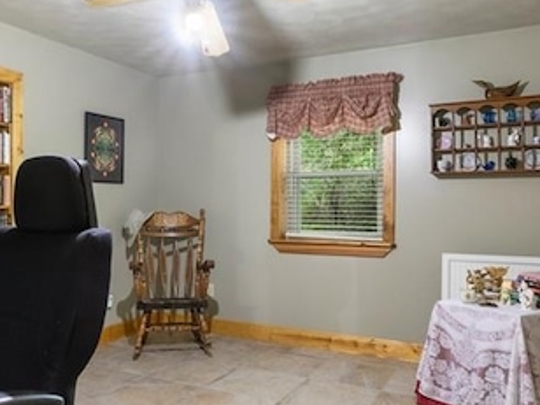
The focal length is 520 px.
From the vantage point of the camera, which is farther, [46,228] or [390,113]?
[390,113]

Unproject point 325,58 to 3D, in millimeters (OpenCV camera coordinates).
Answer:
(445, -1195, 4320)

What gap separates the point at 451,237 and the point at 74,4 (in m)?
3.03

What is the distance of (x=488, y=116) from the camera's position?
3717 millimetres

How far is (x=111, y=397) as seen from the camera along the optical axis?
10.4 ft

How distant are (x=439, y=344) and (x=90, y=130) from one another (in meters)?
3.01

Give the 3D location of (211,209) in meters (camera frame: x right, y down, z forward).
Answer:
(-0.56, 0.06, 4.77)

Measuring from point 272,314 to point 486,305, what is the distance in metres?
1.87

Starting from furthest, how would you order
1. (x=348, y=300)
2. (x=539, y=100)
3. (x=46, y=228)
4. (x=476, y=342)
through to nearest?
(x=348, y=300)
(x=539, y=100)
(x=476, y=342)
(x=46, y=228)

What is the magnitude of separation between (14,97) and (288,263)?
2486 mm

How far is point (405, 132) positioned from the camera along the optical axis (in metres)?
4.05

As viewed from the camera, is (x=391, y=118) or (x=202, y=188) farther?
(x=202, y=188)

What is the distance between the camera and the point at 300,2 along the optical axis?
3127 millimetres

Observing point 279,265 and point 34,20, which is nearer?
point 34,20

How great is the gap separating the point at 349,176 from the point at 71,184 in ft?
9.90

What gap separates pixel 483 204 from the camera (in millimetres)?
3828

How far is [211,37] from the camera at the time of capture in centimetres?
242

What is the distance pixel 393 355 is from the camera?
407cm

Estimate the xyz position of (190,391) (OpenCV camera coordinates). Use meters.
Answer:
(-0.51, 1.20, 3.30)

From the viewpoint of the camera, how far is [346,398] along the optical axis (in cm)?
323

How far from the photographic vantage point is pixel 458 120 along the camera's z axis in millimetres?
3809

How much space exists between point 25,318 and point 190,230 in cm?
288

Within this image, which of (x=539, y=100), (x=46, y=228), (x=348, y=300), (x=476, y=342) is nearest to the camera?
(x=46, y=228)
